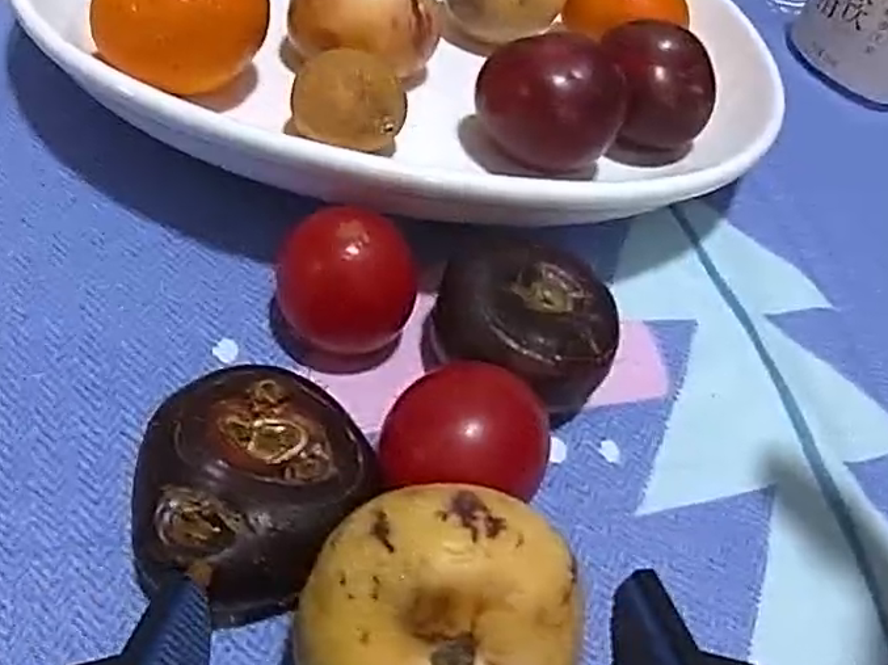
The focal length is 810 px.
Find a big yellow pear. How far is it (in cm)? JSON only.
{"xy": [433, 634], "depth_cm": 10.5}
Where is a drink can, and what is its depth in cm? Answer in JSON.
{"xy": [870, 7], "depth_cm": 29.6}
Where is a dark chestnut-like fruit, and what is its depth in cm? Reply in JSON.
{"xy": [247, 488], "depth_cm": 12.7}
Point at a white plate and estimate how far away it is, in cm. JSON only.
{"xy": [739, 142], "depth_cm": 21.4}
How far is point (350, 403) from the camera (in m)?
0.17
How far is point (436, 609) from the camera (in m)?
0.10
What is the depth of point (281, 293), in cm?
16.2
